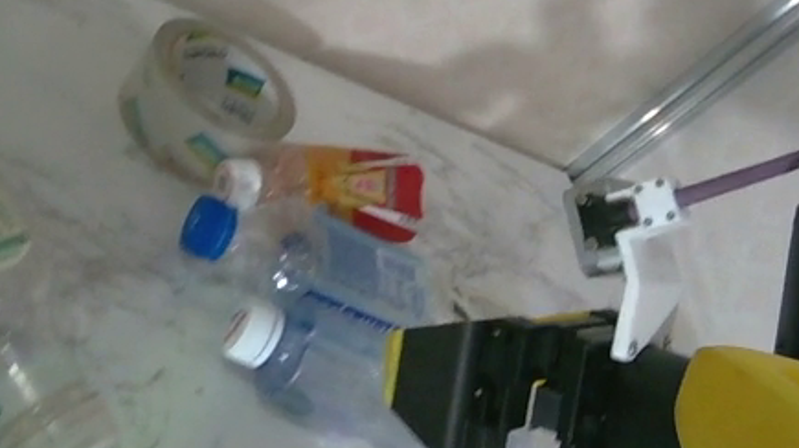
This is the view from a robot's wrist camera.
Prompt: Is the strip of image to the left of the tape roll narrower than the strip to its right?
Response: yes

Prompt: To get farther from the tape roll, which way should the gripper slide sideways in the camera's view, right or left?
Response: right

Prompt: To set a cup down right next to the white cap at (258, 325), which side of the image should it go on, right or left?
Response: left

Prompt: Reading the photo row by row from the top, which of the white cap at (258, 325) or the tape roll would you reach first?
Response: the tape roll

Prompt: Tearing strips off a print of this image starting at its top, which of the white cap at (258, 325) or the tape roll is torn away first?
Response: the tape roll

